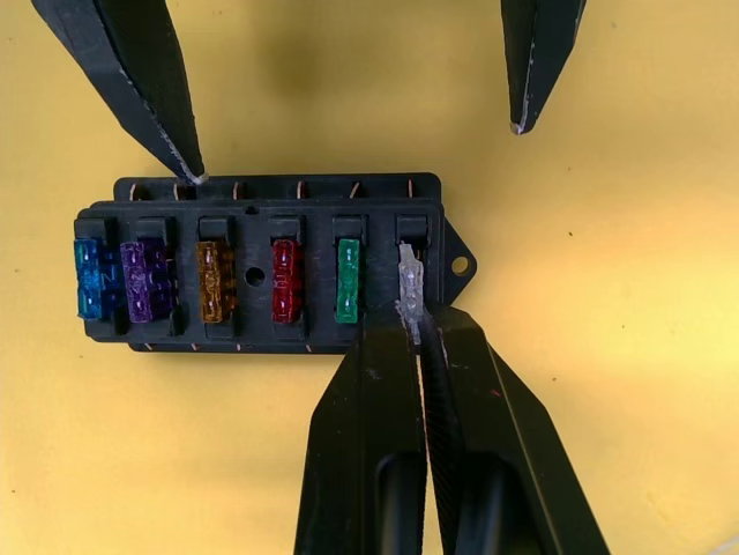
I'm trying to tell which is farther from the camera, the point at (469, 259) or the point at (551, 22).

the point at (469, 259)

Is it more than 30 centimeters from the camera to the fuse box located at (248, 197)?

nope

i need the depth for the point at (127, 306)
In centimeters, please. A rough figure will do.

12 centimeters

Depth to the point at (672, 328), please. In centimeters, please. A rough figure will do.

14 centimeters

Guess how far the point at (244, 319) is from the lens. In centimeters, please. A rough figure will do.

12 centimeters

